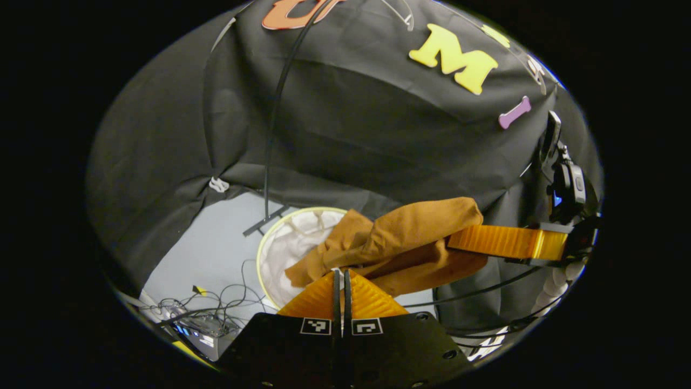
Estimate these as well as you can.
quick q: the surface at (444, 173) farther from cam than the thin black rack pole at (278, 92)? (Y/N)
Y.

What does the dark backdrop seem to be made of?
It seems to be made of fabric.

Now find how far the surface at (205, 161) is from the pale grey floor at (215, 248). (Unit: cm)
52.3 cm.

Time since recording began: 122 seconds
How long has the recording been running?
It has been running for 122 seconds.

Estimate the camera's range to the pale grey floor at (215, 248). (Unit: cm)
63.1 cm.

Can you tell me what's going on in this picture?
A fisheye view shows robot grippers with orange fingers near a brown cloth draped over a round, white-lined container, with a dark curtain decorated with colourful shapes behind.

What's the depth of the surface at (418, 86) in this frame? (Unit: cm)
45.1 cm.

